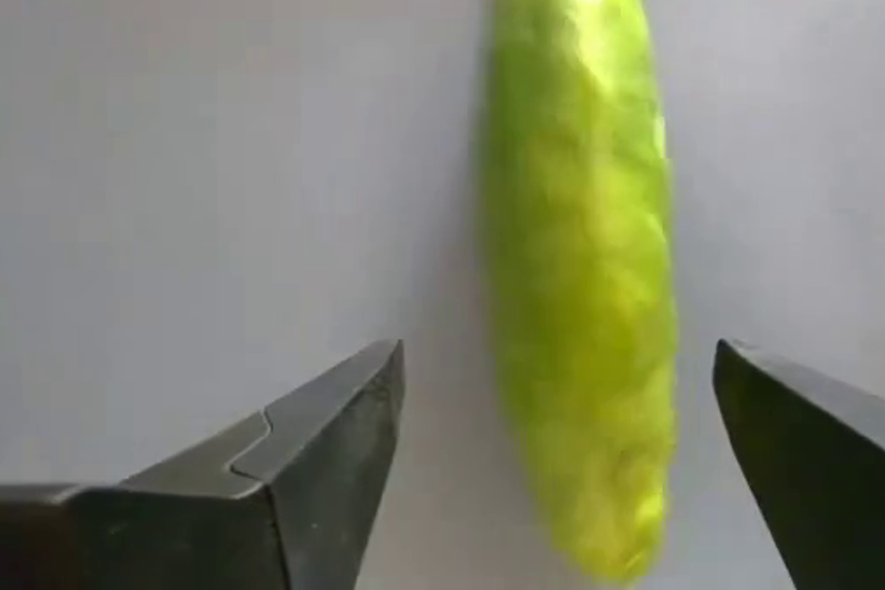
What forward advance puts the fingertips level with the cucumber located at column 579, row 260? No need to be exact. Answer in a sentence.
Along the gripper's pointing direction, the cucumber located at column 579, row 260 lies ahead of the fingertips by 2 centimeters.
